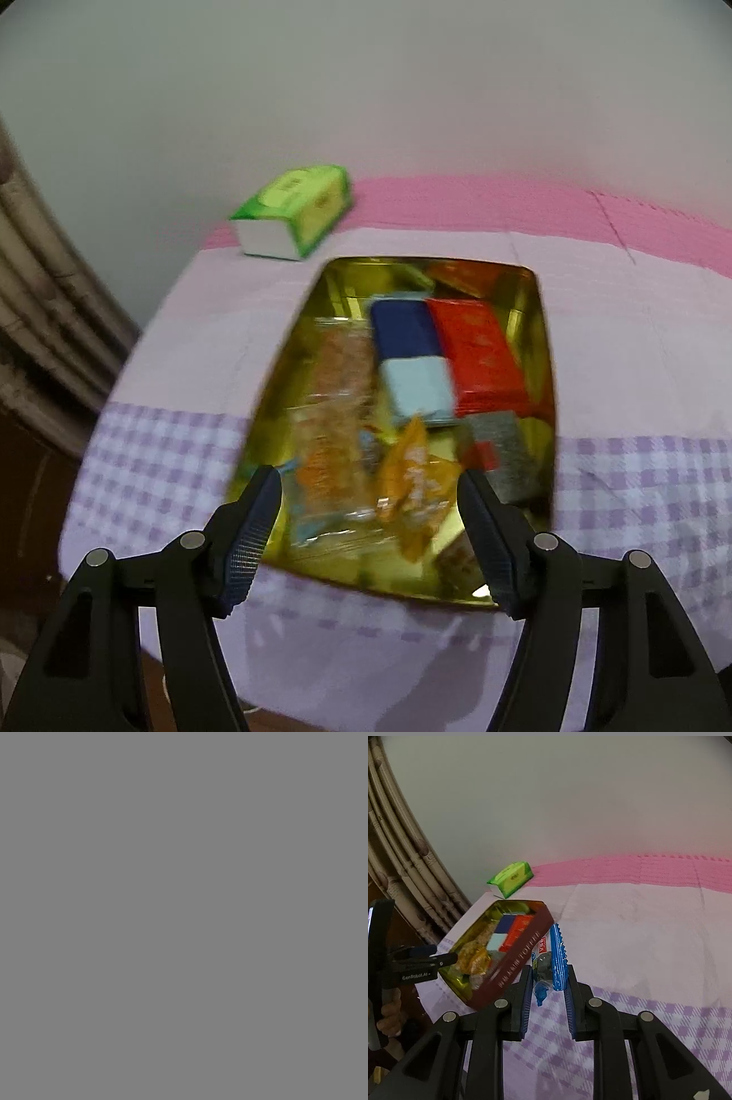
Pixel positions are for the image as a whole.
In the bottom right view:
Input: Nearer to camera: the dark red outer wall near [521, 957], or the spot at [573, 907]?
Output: The dark red outer wall near [521, 957]
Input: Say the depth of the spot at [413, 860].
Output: 0.779 meters
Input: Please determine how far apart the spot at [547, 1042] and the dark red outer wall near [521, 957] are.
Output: 0.147 meters
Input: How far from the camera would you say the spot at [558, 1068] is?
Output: 0.144 meters
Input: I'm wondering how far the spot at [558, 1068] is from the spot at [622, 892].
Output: 0.330 meters
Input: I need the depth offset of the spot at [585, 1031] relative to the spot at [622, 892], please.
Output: -0.274 meters
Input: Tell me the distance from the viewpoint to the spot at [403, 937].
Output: 0.801 meters
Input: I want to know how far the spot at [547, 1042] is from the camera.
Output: 0.176 meters
